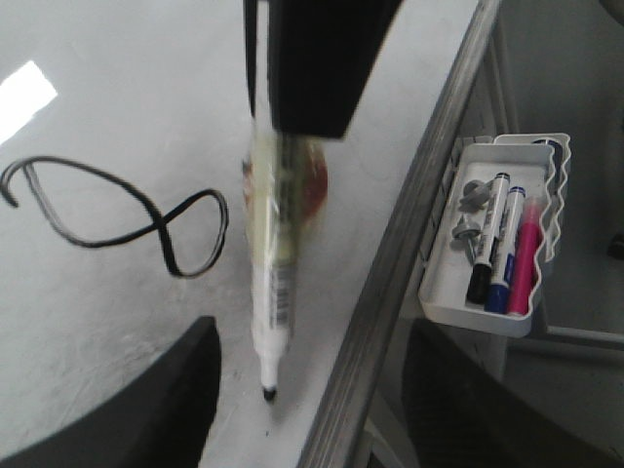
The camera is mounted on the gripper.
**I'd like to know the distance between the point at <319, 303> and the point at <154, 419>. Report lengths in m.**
0.160 m

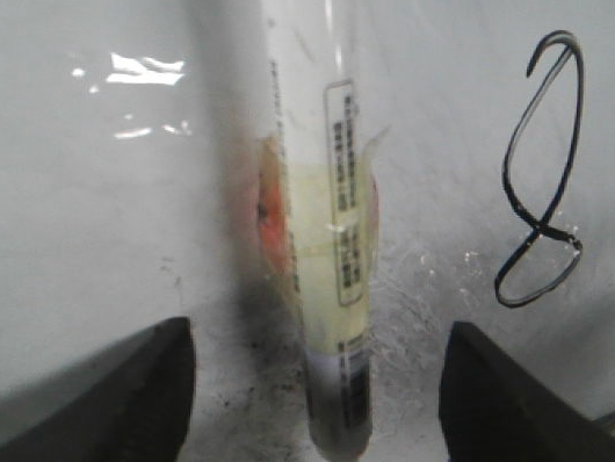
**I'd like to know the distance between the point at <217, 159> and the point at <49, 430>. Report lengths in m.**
0.060 m

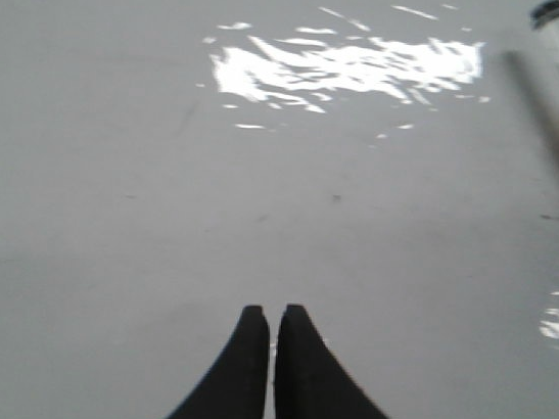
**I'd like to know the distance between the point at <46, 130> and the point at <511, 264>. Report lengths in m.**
0.189 m

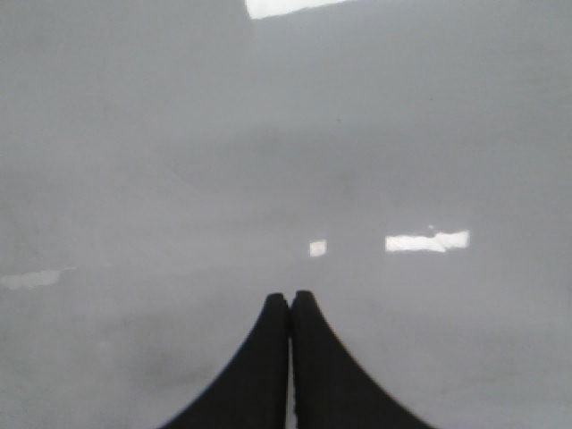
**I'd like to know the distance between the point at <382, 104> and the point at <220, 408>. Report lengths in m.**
0.124 m

